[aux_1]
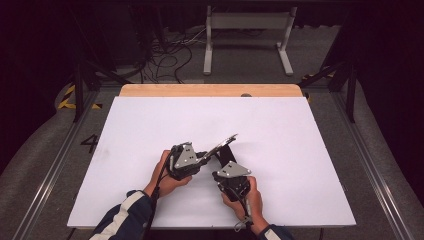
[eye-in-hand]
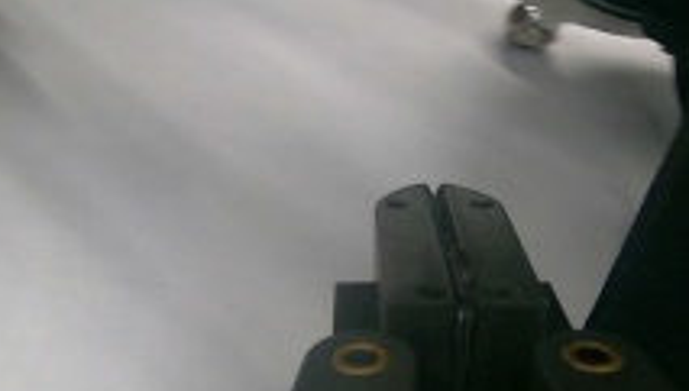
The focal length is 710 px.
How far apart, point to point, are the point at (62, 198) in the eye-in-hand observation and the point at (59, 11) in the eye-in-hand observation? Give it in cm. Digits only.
5.5
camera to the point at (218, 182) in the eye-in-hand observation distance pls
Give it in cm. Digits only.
13.8
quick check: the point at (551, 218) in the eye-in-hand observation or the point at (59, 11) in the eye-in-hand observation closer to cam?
point at (551, 218) in the eye-in-hand observation
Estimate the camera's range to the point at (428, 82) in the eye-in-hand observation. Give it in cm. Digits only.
15.5
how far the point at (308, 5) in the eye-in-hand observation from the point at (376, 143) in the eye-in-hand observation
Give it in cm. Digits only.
4.5
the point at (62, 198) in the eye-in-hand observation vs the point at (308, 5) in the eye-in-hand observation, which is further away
point at (308, 5) in the eye-in-hand observation
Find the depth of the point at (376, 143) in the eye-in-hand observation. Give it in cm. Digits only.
14.4
